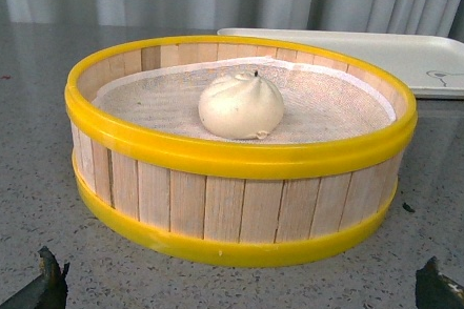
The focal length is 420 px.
Pick the one farther from the gripper's fingertips: the bun or the steamer basket at column 221, row 204? bun
Is the robot's gripper left of the white woven cloth liner in this frame? Write 1 for yes and 0 for no. 0
If the robot picked up the white woven cloth liner and set it down at the steamer basket at column 221, row 204, would the object move farther from the camera or closer to the camera? closer
